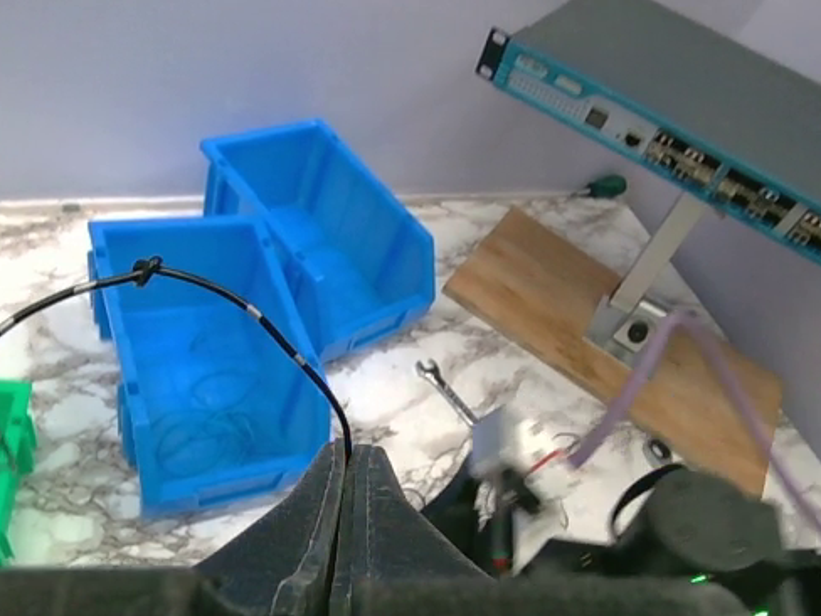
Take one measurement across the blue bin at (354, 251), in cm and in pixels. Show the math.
Physical size ≈ 25.4 cm
Edge pixels: (245, 133), (399, 326)
Size in pixels = √((399 − 245)² + (326 − 133)²) = 247 px
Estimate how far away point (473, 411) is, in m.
0.705
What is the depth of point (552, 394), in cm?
75.4
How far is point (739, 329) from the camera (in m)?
0.931
